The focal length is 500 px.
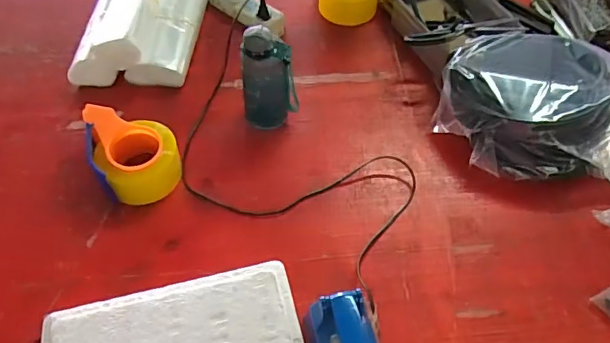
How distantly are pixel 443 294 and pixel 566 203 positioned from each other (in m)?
0.244

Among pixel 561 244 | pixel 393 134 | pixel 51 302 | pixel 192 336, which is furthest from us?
pixel 393 134

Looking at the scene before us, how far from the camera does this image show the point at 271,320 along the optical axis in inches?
22.21

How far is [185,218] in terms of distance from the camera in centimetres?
70.9

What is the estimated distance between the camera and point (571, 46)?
0.766 meters

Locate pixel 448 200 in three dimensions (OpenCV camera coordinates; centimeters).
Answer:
(21.1, 4.2, 73.0)

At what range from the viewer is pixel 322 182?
75.7 centimetres

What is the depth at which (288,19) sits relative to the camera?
94.5cm

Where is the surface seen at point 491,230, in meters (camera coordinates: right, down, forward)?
(0.263, 0.084, 0.699)

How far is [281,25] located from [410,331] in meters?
0.590

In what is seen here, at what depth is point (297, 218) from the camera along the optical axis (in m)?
0.721

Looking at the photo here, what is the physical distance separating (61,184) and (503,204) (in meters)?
0.647

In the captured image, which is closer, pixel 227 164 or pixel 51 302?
pixel 51 302

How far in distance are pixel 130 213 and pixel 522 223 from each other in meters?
0.557

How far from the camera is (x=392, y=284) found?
0.654 meters

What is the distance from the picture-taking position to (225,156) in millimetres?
773

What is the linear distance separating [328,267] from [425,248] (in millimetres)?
139

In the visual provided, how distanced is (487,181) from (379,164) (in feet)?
0.528

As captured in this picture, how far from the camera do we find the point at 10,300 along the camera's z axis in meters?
0.622

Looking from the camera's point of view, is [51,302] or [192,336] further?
[51,302]

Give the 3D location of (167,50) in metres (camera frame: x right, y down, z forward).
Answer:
(-0.230, -0.202, 0.831)

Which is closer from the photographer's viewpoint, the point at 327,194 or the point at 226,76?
the point at 327,194

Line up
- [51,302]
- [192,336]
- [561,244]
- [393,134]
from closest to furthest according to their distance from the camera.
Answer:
[192,336], [51,302], [561,244], [393,134]
